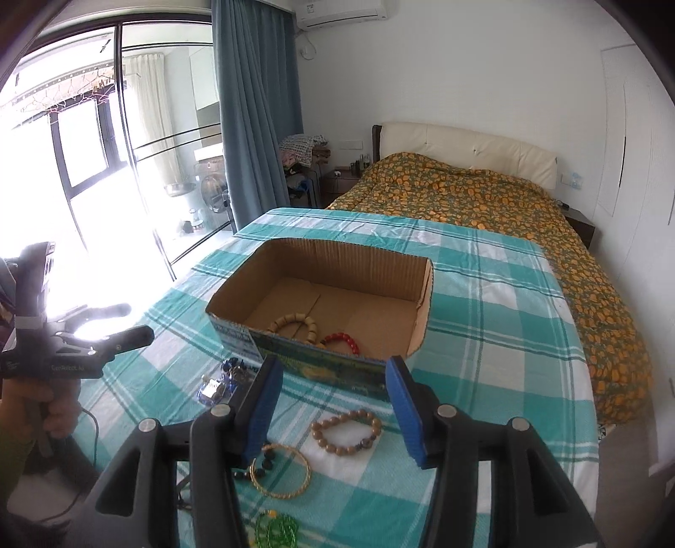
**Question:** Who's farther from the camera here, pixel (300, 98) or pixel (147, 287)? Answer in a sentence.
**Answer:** As for pixel (300, 98) and pixel (147, 287), the farther away is pixel (300, 98).

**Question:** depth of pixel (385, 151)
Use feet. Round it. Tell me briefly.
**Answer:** The range from the camera to pixel (385, 151) is 7 ft.

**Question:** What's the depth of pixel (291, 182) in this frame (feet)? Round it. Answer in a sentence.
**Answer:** The distance from the camera to pixel (291, 182) comes out to 7 ft.

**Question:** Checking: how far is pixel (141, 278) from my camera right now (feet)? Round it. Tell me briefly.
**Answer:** The distance between the lens and pixel (141, 278) is 6 ft.

